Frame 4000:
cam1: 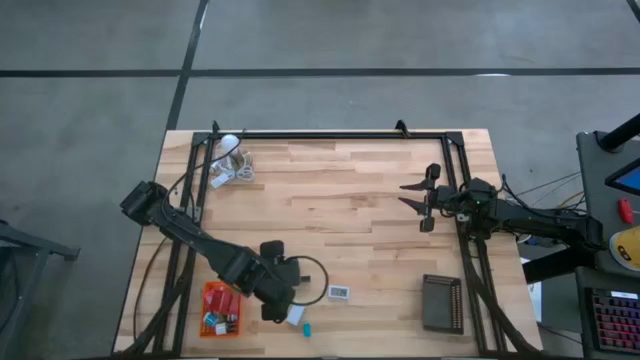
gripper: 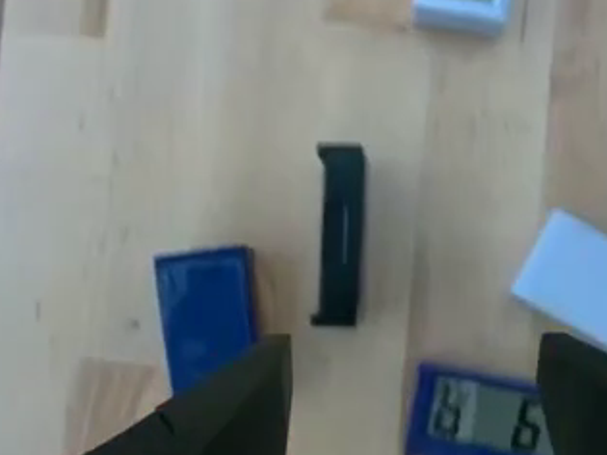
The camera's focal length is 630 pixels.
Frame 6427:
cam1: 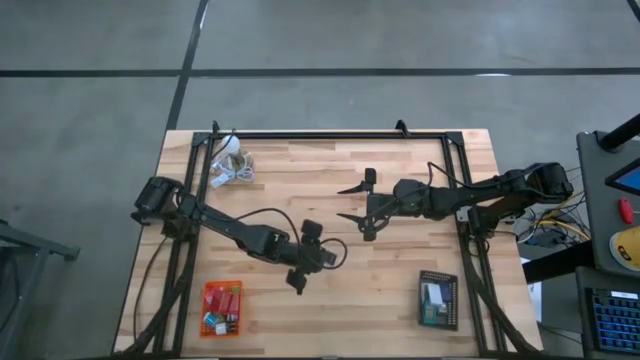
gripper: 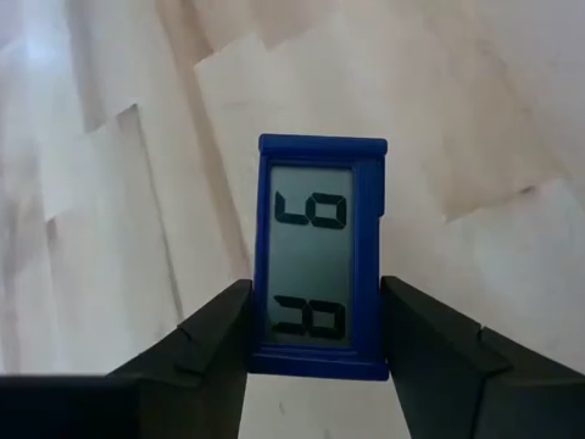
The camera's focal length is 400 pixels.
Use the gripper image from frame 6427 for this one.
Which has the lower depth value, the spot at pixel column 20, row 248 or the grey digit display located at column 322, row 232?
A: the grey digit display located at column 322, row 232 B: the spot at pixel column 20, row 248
A
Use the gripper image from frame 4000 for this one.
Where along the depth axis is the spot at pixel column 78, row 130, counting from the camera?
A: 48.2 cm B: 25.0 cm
B
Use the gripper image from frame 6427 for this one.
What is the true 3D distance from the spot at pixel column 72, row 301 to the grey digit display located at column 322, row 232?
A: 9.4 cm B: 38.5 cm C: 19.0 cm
C
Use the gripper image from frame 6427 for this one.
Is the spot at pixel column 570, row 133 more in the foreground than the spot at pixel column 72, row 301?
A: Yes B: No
A
